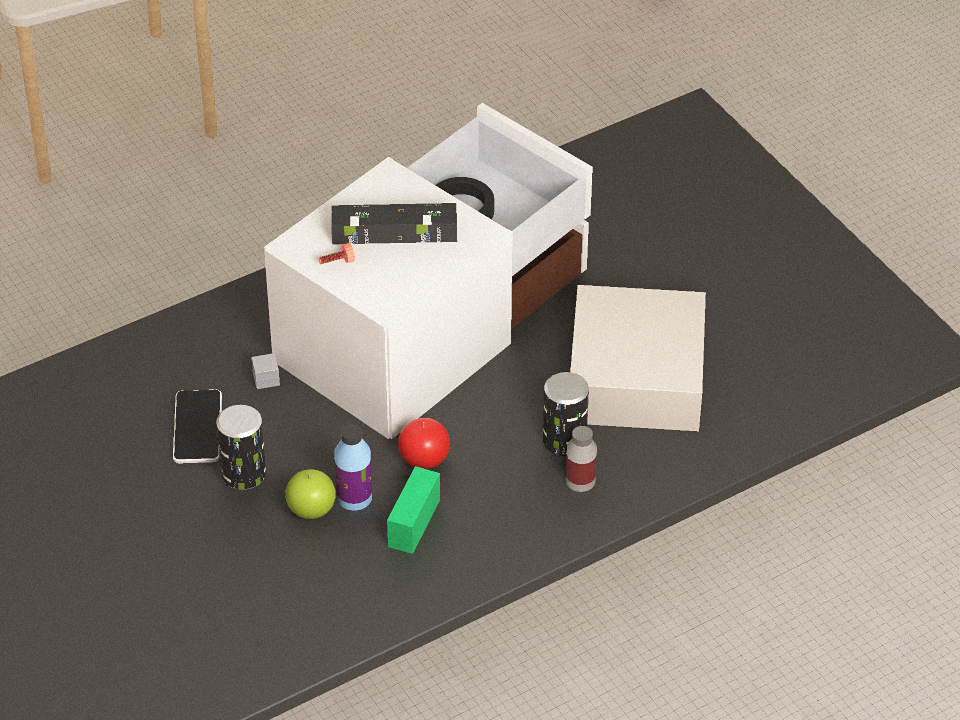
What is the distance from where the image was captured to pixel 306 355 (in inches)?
161.98

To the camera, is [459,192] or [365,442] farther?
[459,192]

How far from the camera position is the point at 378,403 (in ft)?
13.269

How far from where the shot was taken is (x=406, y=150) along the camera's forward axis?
5912 millimetres

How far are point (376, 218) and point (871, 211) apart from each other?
6.635 feet

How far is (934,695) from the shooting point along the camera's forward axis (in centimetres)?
487.9

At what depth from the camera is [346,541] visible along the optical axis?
3.942 meters

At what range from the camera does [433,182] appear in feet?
13.993

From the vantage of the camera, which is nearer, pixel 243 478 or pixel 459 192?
pixel 243 478

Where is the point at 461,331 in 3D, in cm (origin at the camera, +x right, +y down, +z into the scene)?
(-2.8, -4.3, 408.4)

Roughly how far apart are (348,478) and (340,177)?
2.002 m

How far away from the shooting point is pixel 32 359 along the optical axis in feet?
17.933

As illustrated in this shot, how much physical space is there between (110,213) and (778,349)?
2019 millimetres

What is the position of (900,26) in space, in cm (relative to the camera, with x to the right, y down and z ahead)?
(96.8, -76.8, 621.4)

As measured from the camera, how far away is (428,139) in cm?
593.7

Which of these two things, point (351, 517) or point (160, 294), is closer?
point (351, 517)

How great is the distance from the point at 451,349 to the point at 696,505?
0.440 metres
